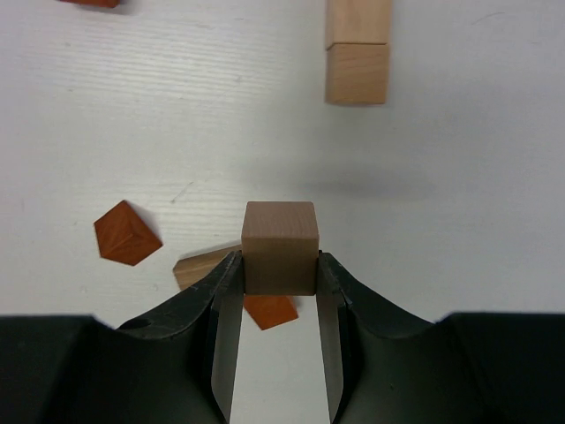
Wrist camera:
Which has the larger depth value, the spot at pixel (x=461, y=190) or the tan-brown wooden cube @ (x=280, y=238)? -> spot at pixel (x=461, y=190)
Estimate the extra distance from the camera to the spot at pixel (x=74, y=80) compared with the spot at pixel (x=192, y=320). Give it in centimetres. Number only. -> 13.3
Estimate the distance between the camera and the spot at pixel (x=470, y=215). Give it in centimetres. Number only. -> 23.9
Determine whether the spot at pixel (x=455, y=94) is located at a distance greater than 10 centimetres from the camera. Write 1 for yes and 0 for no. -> 1
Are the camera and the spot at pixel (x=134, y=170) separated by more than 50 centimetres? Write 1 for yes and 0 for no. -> 0
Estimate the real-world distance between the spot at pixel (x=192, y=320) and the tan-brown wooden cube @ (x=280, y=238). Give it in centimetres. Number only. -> 6.2
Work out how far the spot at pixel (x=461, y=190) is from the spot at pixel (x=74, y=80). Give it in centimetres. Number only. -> 25.6
